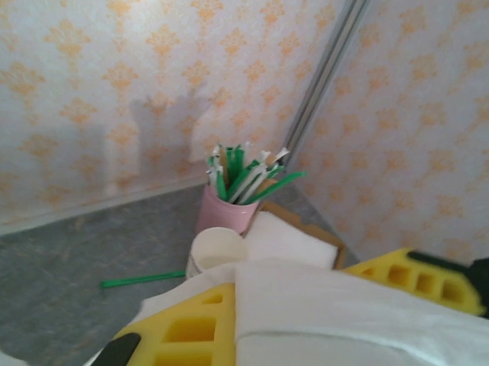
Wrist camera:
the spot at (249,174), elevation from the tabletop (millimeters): 198
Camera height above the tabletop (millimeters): 554
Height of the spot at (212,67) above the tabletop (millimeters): 299
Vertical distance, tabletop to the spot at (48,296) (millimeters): 0
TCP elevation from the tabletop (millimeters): 467
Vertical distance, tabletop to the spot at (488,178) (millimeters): 305
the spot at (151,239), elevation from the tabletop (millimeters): 0
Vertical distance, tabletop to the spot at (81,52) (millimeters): 329
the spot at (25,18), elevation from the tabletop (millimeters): 374
